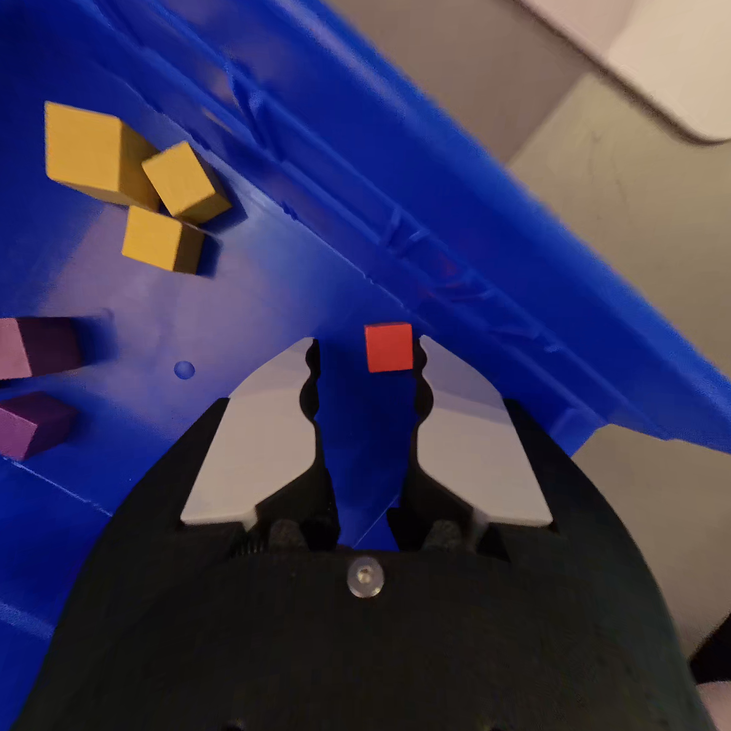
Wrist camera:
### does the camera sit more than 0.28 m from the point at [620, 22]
No

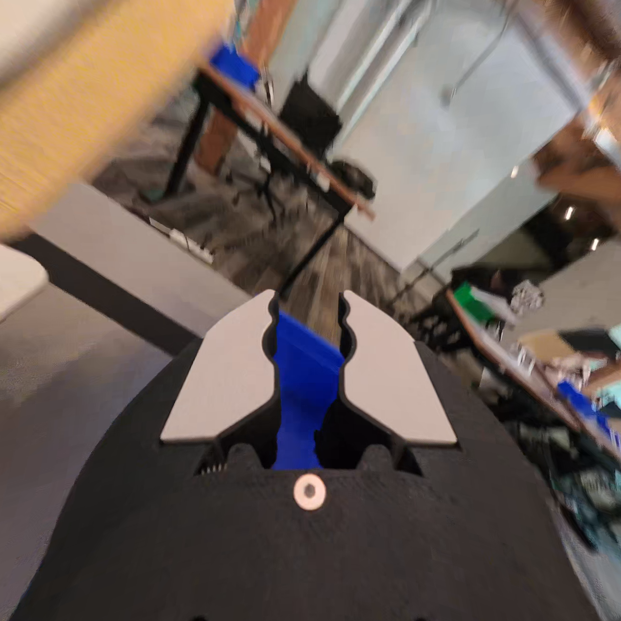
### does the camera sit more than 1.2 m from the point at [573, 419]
Yes

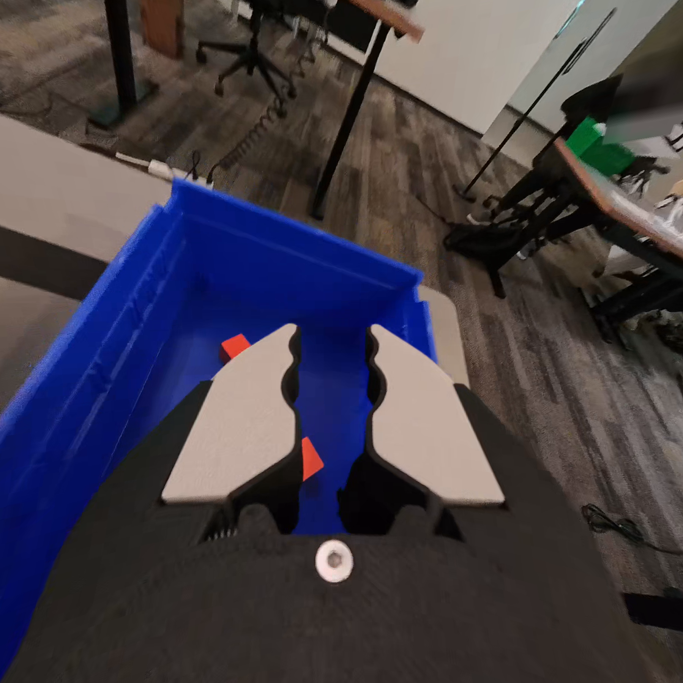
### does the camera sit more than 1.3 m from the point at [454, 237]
Yes

